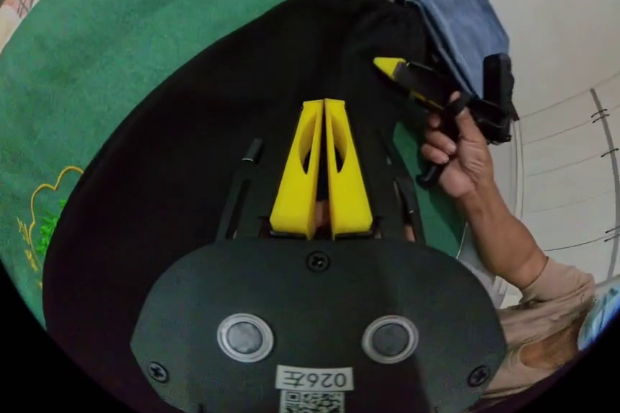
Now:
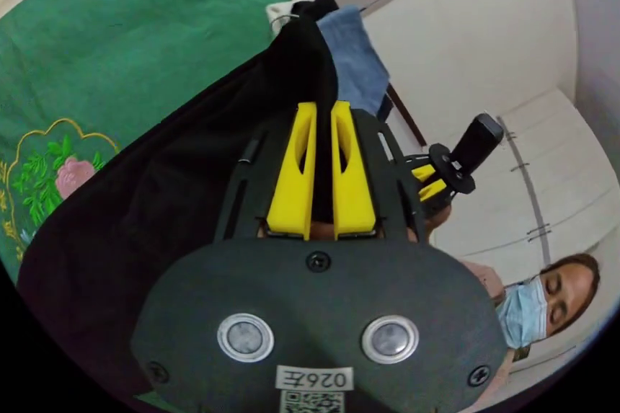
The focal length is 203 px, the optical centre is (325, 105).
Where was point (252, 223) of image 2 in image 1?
on the gripper
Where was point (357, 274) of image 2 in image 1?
on the gripper
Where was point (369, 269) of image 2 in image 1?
on the gripper
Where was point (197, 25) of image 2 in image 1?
out of view
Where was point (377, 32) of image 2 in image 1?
out of view
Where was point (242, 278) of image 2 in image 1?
on the gripper
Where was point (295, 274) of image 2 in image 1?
on the gripper
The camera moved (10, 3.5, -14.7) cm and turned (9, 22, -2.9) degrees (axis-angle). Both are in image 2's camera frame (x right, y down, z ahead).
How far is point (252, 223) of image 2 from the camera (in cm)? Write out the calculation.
Match in image 1: it moves with the camera, so can't triangulate
Estimated depth ≈ 6.2 cm
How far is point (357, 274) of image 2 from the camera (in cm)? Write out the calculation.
Match in image 1: it moves with the camera, so can't triangulate
Estimated depth ≈ 4.3 cm
